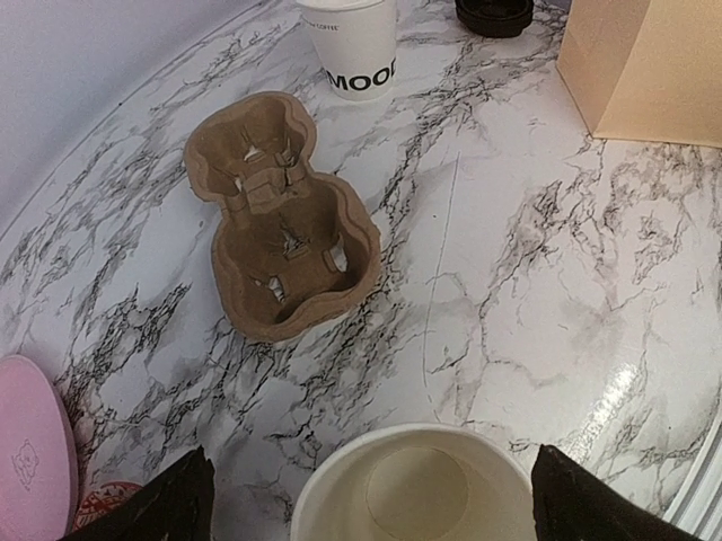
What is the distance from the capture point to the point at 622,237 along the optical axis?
0.821 ft

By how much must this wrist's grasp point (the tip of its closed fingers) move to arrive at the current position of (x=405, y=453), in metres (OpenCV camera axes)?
(0.022, 0.053, 0.121)

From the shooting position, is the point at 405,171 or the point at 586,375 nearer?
the point at 586,375

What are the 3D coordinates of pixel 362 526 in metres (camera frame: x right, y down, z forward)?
(-0.003, 0.144, 0.188)

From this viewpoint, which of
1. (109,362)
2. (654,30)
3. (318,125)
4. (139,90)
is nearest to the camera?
(654,30)

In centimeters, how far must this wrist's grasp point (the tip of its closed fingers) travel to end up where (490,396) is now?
15.1

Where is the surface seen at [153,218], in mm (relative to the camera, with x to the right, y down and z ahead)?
(-197, -55, 310)

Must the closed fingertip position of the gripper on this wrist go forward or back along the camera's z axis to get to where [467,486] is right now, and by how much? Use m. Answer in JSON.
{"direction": "forward", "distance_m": 0.109}

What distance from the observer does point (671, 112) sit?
241mm

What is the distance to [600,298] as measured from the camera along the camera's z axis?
235mm

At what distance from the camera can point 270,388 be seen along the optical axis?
24.1 cm

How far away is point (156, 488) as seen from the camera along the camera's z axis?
0.227ft

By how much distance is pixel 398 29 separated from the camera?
377mm

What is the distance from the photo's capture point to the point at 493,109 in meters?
0.31

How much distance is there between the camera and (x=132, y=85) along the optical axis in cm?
41.6

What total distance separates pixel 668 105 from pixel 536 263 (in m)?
0.20

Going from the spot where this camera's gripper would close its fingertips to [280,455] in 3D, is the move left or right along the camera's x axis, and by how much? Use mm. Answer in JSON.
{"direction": "left", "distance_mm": 58}

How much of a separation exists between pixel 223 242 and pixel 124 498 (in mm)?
186

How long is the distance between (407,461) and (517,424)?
7.2cm

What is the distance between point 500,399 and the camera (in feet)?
0.72

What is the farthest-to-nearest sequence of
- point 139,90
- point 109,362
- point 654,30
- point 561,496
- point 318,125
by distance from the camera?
point 139,90 → point 318,125 → point 109,362 → point 654,30 → point 561,496

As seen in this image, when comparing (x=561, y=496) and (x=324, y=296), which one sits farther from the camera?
(x=324, y=296)

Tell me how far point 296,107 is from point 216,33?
0.995 feet

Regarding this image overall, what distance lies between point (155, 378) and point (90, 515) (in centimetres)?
11.6

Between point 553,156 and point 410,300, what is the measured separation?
0.18 meters

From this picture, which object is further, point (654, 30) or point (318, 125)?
point (318, 125)

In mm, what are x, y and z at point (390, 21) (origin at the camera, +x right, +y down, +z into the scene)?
(19, -209, 263)
